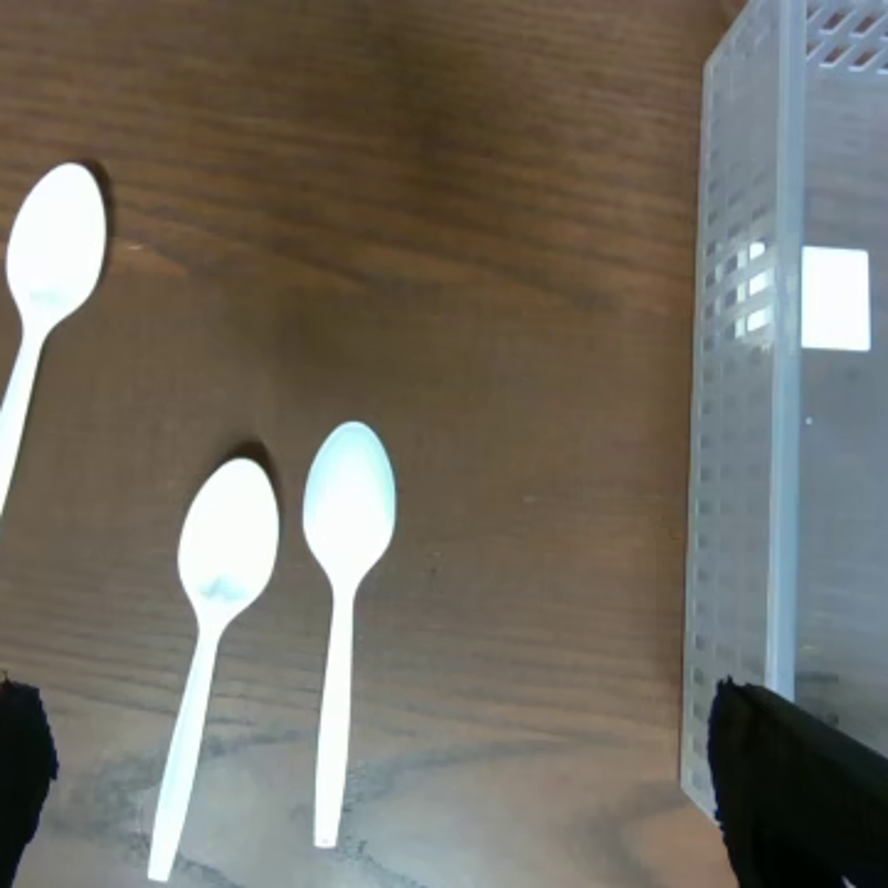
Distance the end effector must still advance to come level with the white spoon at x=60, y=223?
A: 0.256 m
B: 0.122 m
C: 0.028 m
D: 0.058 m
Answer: A
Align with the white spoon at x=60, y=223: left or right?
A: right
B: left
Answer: B
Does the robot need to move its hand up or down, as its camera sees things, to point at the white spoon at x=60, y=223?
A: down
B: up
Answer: B
